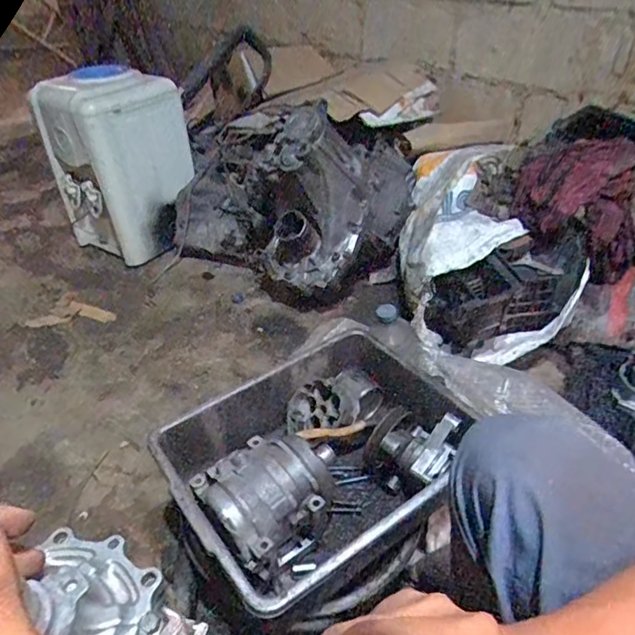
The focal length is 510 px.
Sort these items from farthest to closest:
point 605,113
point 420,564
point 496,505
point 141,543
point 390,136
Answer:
point 605,113, point 390,136, point 141,543, point 420,564, point 496,505

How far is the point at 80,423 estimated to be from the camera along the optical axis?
3.460 feet

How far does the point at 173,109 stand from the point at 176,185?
21.0 cm

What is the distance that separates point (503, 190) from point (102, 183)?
1.019 meters

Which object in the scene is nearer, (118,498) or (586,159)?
(118,498)

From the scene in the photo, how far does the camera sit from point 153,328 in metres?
1.280

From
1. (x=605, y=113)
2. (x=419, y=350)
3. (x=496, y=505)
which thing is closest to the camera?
(x=496, y=505)

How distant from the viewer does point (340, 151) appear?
114.8 cm

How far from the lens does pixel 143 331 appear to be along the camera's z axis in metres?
1.269

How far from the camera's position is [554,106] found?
168.7 cm

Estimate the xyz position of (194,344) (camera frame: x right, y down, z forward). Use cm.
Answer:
(-29.9, 6.6, 123.4)

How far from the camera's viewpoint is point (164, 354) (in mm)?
1211

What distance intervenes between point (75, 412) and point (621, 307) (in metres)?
1.291

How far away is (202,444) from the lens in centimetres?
72.5

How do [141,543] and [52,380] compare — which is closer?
[141,543]

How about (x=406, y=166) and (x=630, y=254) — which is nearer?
(x=630, y=254)

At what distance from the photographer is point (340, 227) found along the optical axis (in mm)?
1223

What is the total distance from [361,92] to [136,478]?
4.453ft

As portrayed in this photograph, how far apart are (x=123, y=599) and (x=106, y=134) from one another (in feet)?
4.120

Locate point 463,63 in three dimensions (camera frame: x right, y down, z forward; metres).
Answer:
(0.384, -0.668, 1.333)

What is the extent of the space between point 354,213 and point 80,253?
86.1 cm

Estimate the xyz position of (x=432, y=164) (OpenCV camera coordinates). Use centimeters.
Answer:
(31.2, -41.8, 138.3)

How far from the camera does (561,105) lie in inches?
68.43
